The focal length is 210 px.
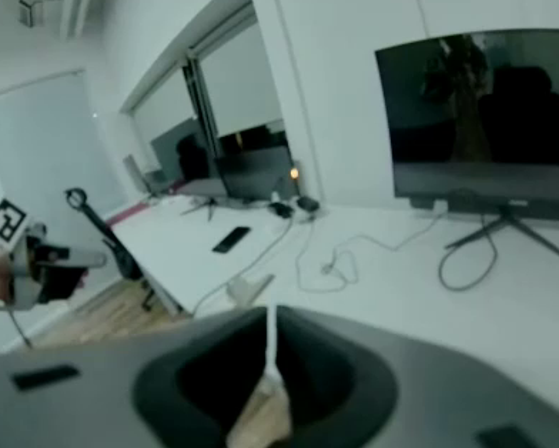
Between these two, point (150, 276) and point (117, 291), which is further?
point (117, 291)

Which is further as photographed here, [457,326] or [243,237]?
[243,237]

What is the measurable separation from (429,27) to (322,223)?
2.274 feet

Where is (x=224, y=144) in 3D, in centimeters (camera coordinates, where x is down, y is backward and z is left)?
(-53.6, -137.1, 37.3)

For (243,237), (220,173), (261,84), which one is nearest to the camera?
(243,237)

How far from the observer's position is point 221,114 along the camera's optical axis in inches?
49.66

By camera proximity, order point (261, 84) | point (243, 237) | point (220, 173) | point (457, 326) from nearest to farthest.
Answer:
point (457, 326) → point (243, 237) → point (220, 173) → point (261, 84)

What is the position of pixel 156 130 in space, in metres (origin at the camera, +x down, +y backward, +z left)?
(-0.903, -1.807, 1.215)

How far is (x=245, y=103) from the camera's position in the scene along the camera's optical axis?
110.0 centimetres

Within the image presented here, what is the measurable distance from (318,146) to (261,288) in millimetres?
582

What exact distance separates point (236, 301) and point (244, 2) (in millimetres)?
1296

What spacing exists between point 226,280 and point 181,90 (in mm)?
1471

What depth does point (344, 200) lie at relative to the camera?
863mm

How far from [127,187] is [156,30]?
1709mm

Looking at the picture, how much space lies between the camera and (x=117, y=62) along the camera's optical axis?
144.4 centimetres

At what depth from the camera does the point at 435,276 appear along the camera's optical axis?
402 mm

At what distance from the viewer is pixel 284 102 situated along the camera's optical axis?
769mm

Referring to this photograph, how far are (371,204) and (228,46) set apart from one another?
3.723 feet

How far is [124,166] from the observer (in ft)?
6.685

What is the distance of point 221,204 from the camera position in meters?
1.162

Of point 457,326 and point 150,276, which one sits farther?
point 150,276

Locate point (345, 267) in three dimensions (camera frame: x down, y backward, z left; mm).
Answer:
(106, -509, -160)

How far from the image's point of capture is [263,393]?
0.912 metres
